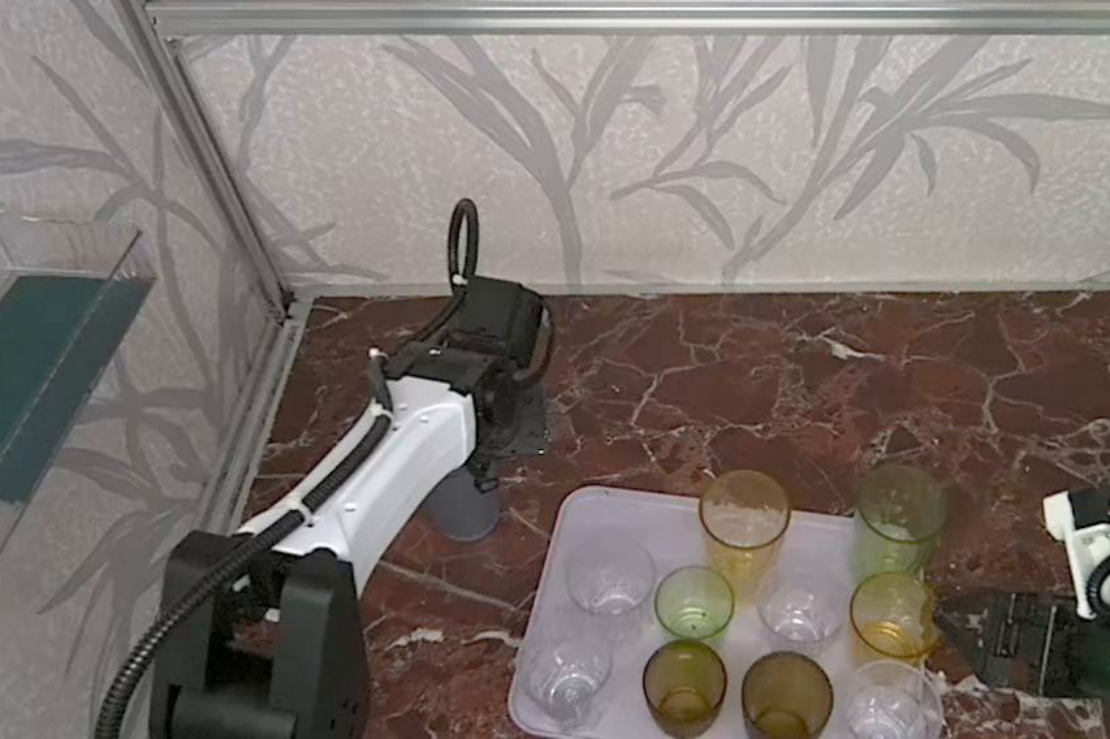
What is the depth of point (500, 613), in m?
0.960
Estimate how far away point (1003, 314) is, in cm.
122.6
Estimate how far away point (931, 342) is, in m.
1.195
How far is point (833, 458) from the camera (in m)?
1.081
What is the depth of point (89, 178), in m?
0.914
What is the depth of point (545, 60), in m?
1.035
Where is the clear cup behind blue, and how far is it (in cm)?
(568, 681), 90.8 cm
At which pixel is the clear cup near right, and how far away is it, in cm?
(806, 613), 94.6 cm
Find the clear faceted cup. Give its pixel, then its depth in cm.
(604, 590), 95.8 cm
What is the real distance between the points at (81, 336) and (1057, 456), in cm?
94.8
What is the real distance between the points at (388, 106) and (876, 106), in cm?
54.8
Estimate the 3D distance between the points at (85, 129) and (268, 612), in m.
0.632
